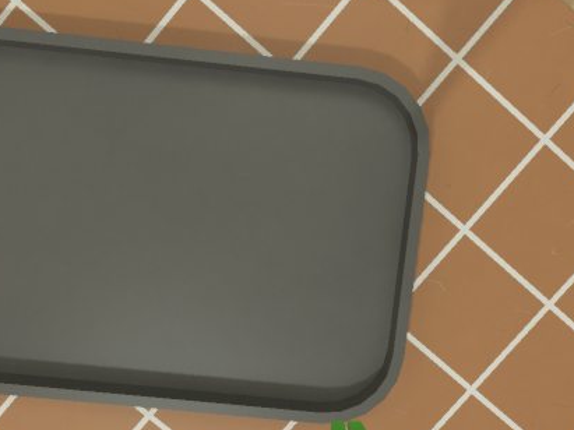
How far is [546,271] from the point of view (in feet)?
0.694

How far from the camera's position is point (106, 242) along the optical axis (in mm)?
208

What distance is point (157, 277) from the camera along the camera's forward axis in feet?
0.686

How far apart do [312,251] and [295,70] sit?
81mm

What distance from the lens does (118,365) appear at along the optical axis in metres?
0.211

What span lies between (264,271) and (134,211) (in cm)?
6.6

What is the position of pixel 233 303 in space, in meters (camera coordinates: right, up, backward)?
(-0.025, -0.042, -0.210)

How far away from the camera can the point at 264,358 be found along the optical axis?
211 mm

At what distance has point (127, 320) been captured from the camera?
0.210 meters

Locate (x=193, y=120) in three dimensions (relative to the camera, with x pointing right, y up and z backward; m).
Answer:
(-0.042, 0.043, -0.205)

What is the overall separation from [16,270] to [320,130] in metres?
0.155

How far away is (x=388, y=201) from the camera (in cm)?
20.7

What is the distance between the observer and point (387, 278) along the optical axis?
8.22 inches
